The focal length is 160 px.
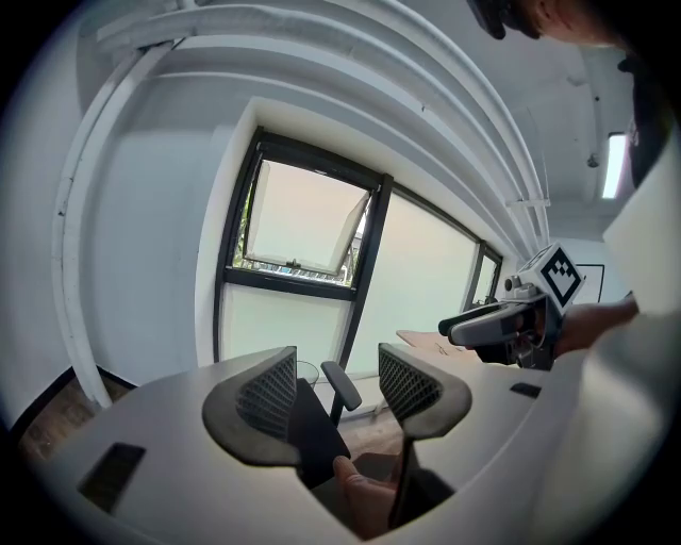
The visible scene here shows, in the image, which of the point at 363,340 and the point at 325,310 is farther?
the point at 363,340

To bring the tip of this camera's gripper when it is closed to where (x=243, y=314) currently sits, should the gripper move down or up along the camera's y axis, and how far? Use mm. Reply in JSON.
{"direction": "down", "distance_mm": 250}

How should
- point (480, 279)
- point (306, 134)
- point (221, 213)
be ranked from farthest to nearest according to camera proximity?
1. point (480, 279)
2. point (306, 134)
3. point (221, 213)

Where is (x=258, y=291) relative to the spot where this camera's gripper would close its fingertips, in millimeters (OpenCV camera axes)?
(-556, 86, 874)

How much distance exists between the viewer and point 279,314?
106.2 cm

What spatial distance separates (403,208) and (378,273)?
59.9 cm

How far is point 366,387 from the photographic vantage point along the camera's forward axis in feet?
4.34

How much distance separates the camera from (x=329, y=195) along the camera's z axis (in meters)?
1.15

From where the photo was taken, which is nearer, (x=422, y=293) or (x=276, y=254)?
(x=276, y=254)

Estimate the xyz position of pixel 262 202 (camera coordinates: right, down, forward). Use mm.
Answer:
(-561, -480, 1027)

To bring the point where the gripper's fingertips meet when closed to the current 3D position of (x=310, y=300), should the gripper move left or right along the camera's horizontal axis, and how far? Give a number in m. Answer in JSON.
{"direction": "left", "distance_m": 0.228}

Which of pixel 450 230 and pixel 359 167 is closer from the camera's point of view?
pixel 359 167

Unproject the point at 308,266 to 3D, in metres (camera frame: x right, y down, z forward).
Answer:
(-0.277, -0.029, 1.321)

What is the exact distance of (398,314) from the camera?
143.8 centimetres

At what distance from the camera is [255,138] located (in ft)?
2.38

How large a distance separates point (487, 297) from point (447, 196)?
2121 mm

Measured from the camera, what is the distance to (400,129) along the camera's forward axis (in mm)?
757

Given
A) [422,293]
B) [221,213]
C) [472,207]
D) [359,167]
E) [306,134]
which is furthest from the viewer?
[422,293]

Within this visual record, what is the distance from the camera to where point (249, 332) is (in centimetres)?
100.8

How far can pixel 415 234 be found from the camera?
135.6cm

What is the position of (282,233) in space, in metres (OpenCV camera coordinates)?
(-0.444, -0.276, 1.159)

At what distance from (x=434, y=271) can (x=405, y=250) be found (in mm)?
475

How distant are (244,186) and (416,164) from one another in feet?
3.42

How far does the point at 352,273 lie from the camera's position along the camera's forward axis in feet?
3.84

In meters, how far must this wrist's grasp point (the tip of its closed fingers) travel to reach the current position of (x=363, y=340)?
1.38

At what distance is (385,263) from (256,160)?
117.4cm

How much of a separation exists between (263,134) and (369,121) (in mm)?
640
